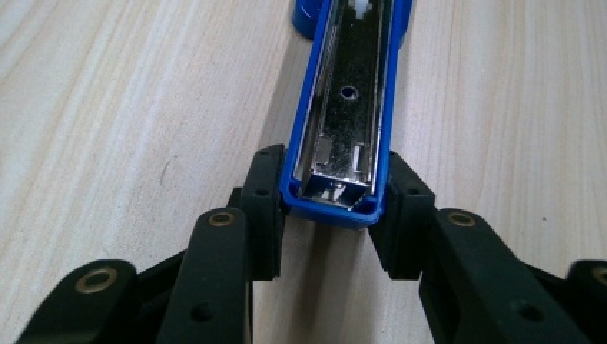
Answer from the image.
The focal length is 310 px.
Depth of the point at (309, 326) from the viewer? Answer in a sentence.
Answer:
From the lens, the point at (309, 326) is about 10.2 cm away.
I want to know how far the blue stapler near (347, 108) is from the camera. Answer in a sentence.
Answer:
The blue stapler near (347, 108) lies at roughly 8.2 cm from the camera.
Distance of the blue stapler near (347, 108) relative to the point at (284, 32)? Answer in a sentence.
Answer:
Measured in 3D, the distance from the point at (284, 32) to the blue stapler near (347, 108) is 7.3 cm.
